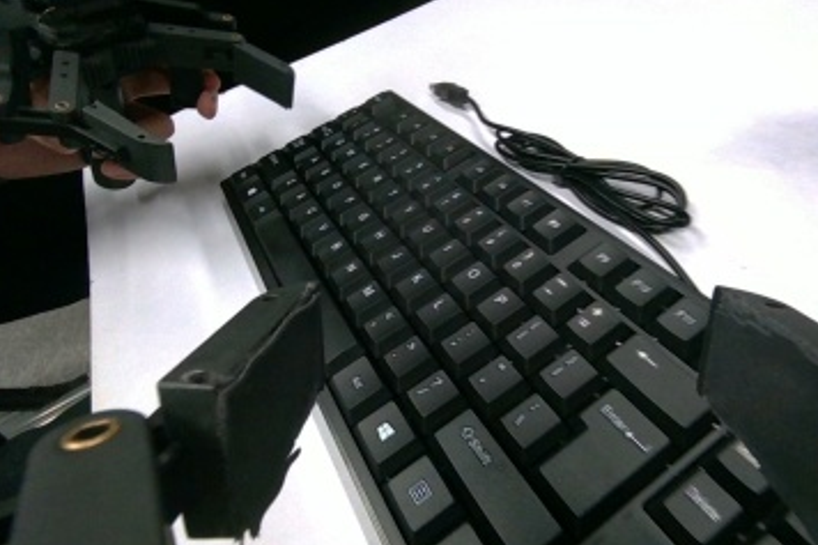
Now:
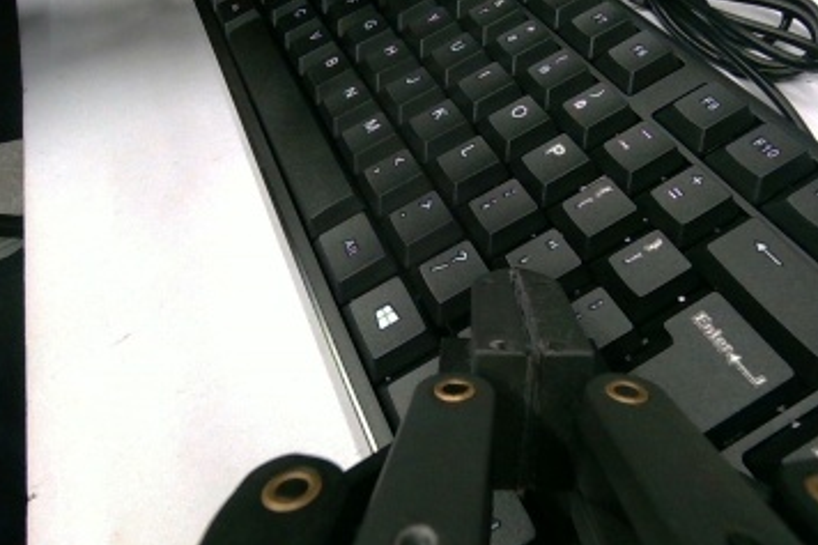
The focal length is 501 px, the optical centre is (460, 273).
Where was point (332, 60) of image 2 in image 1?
[336, 245]
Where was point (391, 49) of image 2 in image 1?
[380, 233]
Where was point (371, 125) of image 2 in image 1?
[367, 290]
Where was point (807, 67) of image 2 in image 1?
[672, 225]
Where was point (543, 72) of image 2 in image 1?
[489, 243]
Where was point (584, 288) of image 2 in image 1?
[526, 394]
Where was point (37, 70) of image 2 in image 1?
[102, 266]
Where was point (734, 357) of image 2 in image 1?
[629, 434]
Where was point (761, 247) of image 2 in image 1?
[643, 354]
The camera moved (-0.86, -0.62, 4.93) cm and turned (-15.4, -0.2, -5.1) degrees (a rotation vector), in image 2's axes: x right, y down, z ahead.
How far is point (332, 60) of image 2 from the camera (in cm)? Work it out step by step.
Same point in image 1: (336, 245)
Lens distortion: small
Without the rotation = (336, 245) rotated by (15.4, 0.2, 5.1) degrees = (340, 93)
Shift in y = 93 - 60 = 33 px
Pixels from centre = 93 - 273 = -180 px
Depth = (focal length · move down - pixels from centre · move ahead) / shift = (501 · (-0.62) - (-180) · 4.93) / 33 = (-310.62 - (-887.4)) / 33 = 576.78 / 33 = 17.5 cm
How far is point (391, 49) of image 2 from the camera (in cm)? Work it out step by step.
Same point in image 1: (380, 233)
Lens distortion: small
Without the rotation = (380, 233) rotated by (15.4, 0.2, 5.1) degrees = (387, 84)
Shift in y = 84 - 49 = 35 px
Pixels from centre = 84 - 273 = -189 px
Depth = (focal length · move down - pixels from centre · move ahead) / shift = (501 · (-0.62) - (-189) · 4.93) / 35 = (-310.62 - (-931.77)) / 35 = 621.15 / 35 = 17.7 cm
